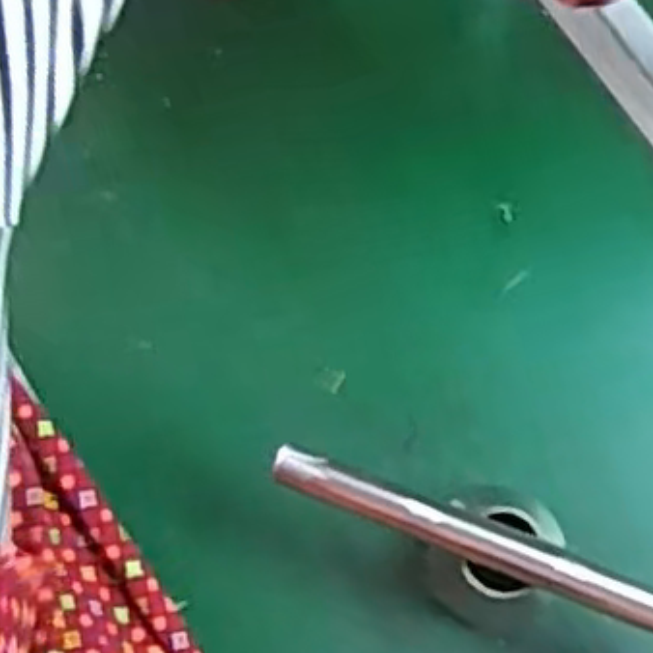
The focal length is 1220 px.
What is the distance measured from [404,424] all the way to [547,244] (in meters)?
0.114

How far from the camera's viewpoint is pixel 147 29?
628 millimetres

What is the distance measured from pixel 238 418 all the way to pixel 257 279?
0.072 meters

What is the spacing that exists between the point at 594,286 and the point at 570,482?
9.6 cm

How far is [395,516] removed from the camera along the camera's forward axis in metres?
0.517

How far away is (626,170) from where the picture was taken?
0.600 metres

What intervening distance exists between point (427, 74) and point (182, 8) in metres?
0.133

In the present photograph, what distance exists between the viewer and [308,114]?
63.0cm

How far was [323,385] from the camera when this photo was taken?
597 mm

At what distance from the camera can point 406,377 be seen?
1.955 ft

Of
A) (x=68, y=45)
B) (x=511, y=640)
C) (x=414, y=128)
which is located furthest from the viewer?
(x=414, y=128)

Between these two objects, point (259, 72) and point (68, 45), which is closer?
point (68, 45)

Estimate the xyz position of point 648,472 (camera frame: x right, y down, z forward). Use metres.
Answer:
(0.151, 0.068, 0.574)

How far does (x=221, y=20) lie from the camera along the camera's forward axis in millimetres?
632

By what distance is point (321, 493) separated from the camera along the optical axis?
523 millimetres

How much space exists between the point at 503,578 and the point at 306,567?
0.101 metres

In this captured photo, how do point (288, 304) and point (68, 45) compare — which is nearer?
point (68, 45)

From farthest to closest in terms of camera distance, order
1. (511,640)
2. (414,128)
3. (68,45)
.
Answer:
(414,128) > (511,640) > (68,45)

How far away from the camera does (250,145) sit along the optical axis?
0.628 metres

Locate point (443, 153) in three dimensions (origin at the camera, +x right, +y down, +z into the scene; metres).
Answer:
(0.060, -0.089, 0.621)

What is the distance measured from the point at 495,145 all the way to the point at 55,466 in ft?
0.879

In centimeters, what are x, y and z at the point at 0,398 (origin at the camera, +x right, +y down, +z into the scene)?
(-8.6, 1.9, 32.9)

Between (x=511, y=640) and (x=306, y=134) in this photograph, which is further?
(x=306, y=134)
